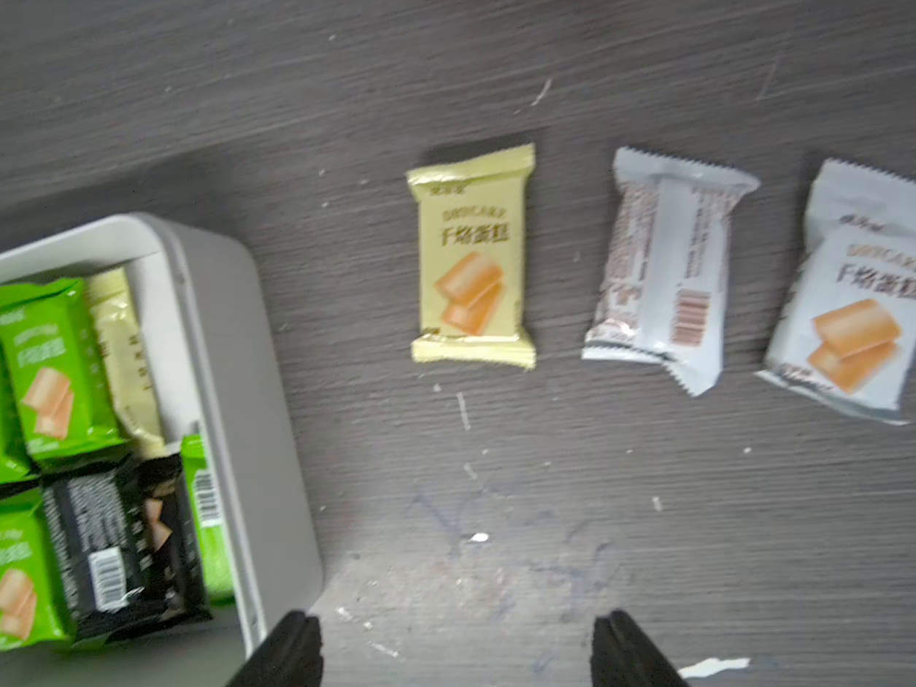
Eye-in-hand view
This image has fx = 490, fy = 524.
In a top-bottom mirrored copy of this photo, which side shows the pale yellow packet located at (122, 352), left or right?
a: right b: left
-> b: left
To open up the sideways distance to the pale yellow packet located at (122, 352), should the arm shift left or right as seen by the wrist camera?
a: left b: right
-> b: right
